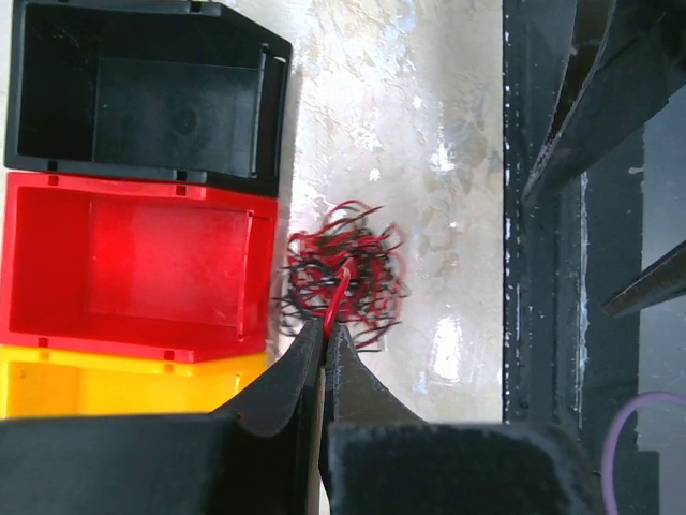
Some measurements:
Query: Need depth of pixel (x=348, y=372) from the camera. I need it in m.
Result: I'd estimate 0.095 m.
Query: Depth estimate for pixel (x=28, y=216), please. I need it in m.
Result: Its depth is about 0.291 m.
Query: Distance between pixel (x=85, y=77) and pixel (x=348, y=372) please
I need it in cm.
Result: Around 36.7 cm, point to point.
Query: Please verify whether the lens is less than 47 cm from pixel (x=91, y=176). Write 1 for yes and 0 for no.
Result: 1
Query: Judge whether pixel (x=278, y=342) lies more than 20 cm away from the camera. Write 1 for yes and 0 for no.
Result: 1
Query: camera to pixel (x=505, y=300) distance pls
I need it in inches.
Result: Around 13.9 in.
